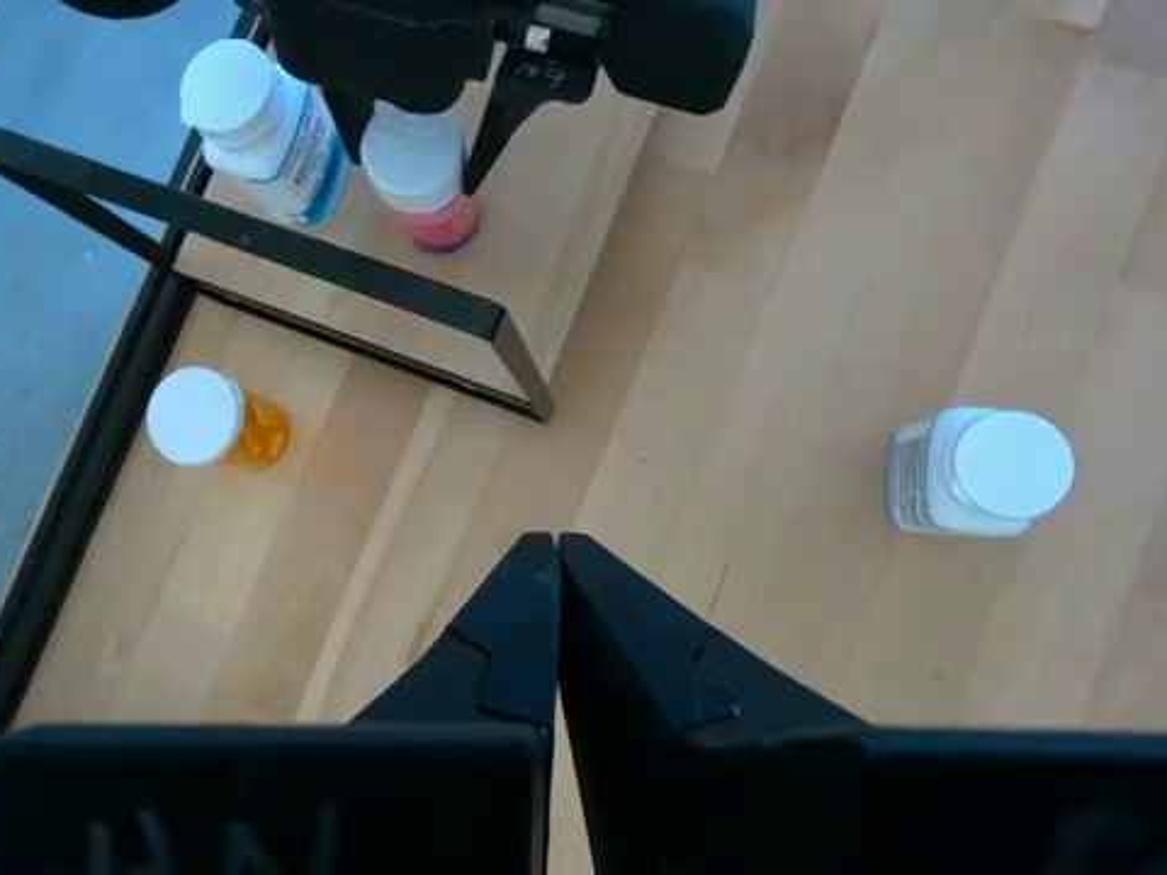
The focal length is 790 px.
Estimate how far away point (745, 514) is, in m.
0.373
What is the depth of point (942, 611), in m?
0.353
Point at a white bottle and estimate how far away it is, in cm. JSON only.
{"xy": [258, 113], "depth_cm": 29.6}
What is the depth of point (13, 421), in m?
1.324
